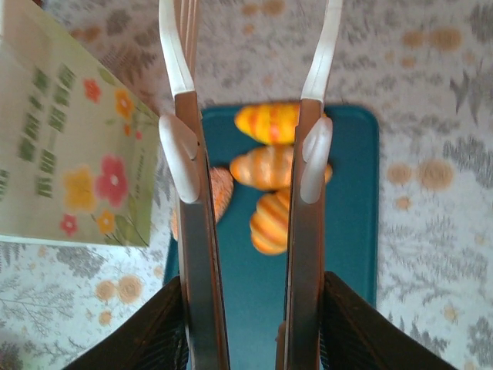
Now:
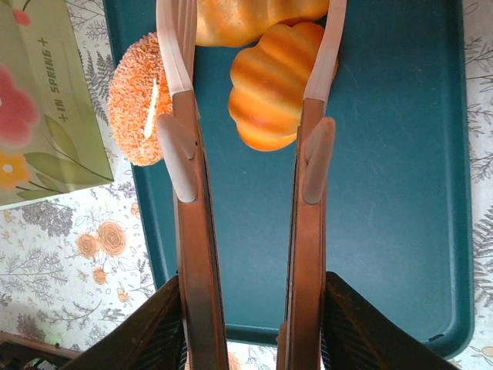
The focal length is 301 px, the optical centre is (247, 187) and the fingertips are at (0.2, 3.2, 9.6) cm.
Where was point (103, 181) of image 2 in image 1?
[143, 245]
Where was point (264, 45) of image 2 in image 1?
[279, 197]
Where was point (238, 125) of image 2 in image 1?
[252, 233]
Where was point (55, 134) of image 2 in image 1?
[130, 206]
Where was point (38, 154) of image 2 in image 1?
[121, 217]
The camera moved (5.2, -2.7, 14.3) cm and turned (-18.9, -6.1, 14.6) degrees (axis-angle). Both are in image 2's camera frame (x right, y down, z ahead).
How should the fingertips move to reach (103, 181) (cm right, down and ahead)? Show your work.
Same point in image 1: (143, 245)
Lens distortion: small
With the camera's turn undone = (143, 245) rotated by (18.9, 6.1, -14.6) degrees = (184, 165)
Parallax in x = 184 − 103 = 81 px
Pixels from centre = 184 − 247 = -63 px
Depth = (focal length × move right − pixels from centre × move ahead) / parallax = (301 × 5.2 − (-63) × 14.3) / 81 = (1565.2 − (-900.9)) / 81 = 2466.1 / 81 = 30.4 cm
Right of the camera = (x − centre x) × depth / focal length = (103 − 247) × 30.4 / 301 = -14.5 cm
Down from the camera = (y − centre y) × depth / focal length = (181 − 187) × 30.4 / 301 = -0.6 cm
Offset = (right, down, depth) − fingertips = (-14.5, -0.6, 30.4) − (0.2, 3.2, 9.6) = (-14.7, -3.8, 20.8) cm
If I closed now, would that point be between the fingertips? no
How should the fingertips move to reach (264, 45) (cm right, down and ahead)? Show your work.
Same point in image 1: (279, 197)
Lens distortion: small
With the camera's turn undone = (279, 197) rotated by (18.9, 6.1, -14.6) degrees = (303, 82)
Parallax in x = 303 − 264 = 39 px
Pixels from centre = 303 − 247 = 56 px
Depth = (focal length × move right − pixels from centre × move ahead) / parallax = (301 × 5.2 − 56 × 14.3) / 39 = (1565.2 − 800.8) / 39 = 764.4 / 39 = 19.6 cm
Right of the camera = (x − centre x) × depth / focal length = (264 − 247) × 19.6 / 301 = 1.1 cm
Down from the camera = (y − centre y) × depth / focal length = (45 − 187) × 19.6 / 301 = -9.2 cm
Offset = (right, down, depth) − fingertips = (1.1, -9.2, 19.6) − (0.2, 3.2, 9.6) = (0.9, -12.4, 10.0) cm
If I closed now, would that point be between the fingertips? no
